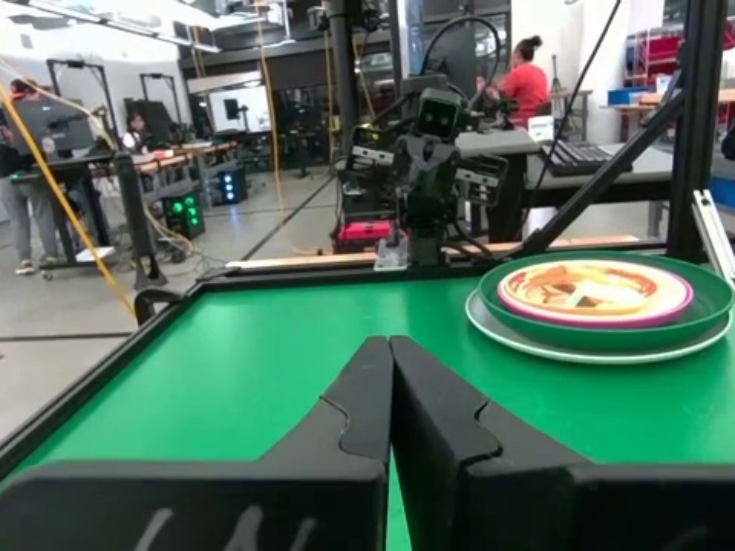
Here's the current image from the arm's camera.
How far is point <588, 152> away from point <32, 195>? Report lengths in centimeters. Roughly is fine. ~457 centimeters
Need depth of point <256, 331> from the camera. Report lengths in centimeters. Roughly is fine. ~64 centimeters
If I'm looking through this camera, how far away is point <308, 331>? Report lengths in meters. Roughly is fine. ~0.63 meters
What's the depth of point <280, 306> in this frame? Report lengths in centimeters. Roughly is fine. ~72 centimeters
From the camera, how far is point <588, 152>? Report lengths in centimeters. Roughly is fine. ~126 centimeters
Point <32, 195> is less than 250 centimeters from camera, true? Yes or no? no
